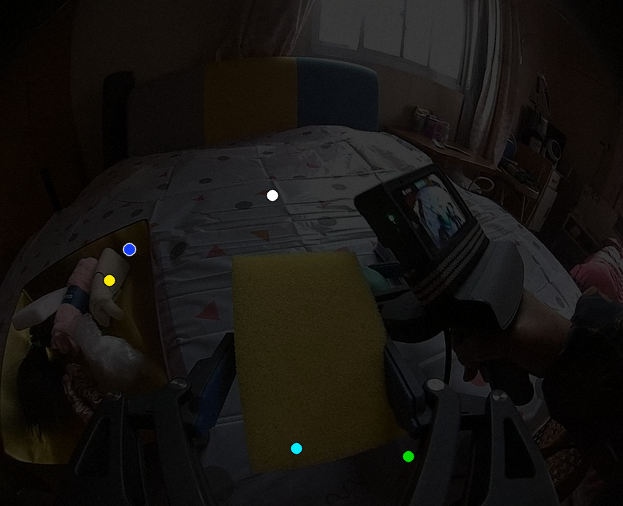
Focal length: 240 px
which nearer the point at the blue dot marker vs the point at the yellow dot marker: the point at the yellow dot marker
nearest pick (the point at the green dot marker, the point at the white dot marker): the point at the green dot marker
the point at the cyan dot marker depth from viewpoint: 0.072 metres
